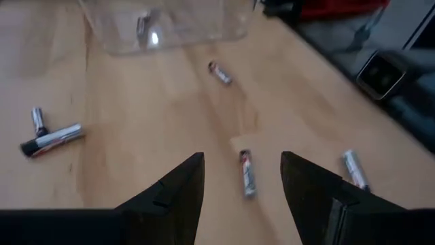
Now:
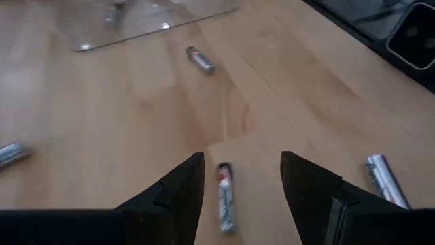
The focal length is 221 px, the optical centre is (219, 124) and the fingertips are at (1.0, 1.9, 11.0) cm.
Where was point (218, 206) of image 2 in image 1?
[243, 178]
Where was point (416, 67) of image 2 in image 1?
[375, 97]
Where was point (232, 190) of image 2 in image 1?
[252, 169]
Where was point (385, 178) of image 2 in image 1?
[353, 166]
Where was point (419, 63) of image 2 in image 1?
[377, 94]
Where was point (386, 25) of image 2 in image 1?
[356, 61]
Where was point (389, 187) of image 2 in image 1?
[355, 172]
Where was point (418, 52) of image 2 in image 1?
[377, 86]
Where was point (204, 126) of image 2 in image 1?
[225, 124]
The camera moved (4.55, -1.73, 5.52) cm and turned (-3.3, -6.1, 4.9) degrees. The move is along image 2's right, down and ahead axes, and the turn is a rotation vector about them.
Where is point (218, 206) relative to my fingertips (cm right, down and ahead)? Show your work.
Same point in image 1: (243, 178)
Lens distortion: small
Corrected for the turn = (243, 178) rotated by (3.3, 6.1, -4.9) degrees = (271, 162)
Shift in x = 271 − 218 = 53 px
Pixels from centre = 271 − 219 = 52 px
Depth = (focal length × move right − pixels from centre × move ahead) ÷ shift = (221 × 4.55 − 52 × 5.52) ÷ 53 = (1005.55 − 287.04) ÷ 53 = 718.51 ÷ 53 = 13.6 cm
Right of the camera = (x − centre x) × depth ÷ focal length = (218 − 219) × 13.6 ÷ 221 = -0.1 cm
Down from the camera = (y − centre y) × depth ÷ focal length = (206 − 124) × 13.6 ÷ 221 = 5.0 cm
Offset = (right, down, depth) − fingertips = (-0.1, 5.0, 13.6) − (1.0, 1.9, 11.0) = (-1.1, 3.1, 2.6) cm
Would closing now pinch that exact spot? no
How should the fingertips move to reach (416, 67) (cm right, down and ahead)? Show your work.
Same point in image 1: (375, 97)
Lens distortion: small
Corrected for the turn = (375, 97) rotated by (3.3, 6.1, -4.9) degrees = (411, 65)
Shift in x = 411 − 416 = -5 px, too small to triangulate
Depth by eye ≈ 18.9 cm
Right of the camera ≈ 17.1 cm
Down from the camera ≈ -4.9 cm
Offset = (right, down, depth) − fingertips = (17.1, -4.9, 18.9) − (1.0, 1.9, 11.0) = (16.1, -6.8, 7.9) cm
Would closing now pinch that exact spot? no
